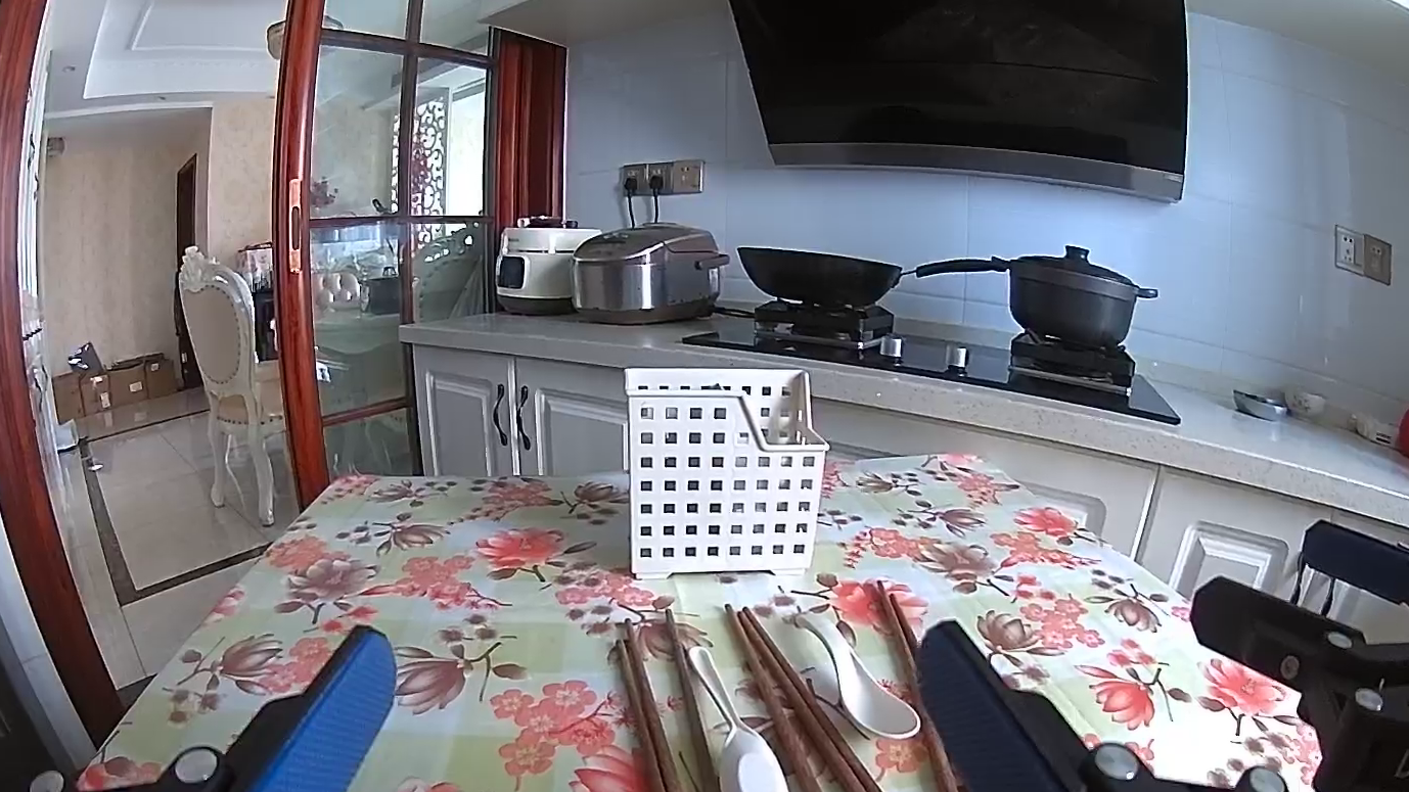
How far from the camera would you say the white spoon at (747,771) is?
26.8 cm
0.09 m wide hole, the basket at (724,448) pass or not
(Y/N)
N
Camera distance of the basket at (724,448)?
44.9 cm
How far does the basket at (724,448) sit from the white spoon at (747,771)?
23.7 cm
